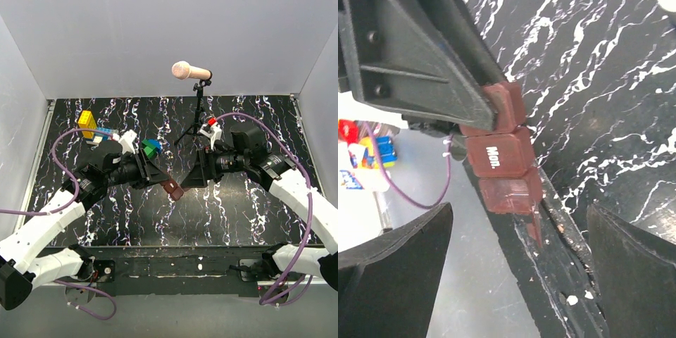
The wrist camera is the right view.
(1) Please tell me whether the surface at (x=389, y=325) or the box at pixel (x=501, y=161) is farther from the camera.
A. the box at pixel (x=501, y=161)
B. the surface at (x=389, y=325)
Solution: A
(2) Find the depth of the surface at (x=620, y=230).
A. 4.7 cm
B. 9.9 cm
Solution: B
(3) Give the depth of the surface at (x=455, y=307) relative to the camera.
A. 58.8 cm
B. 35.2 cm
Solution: A
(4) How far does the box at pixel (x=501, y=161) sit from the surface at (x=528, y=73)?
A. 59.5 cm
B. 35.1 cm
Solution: B
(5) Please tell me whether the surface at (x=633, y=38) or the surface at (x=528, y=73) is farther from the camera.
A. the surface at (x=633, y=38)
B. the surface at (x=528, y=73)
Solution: B
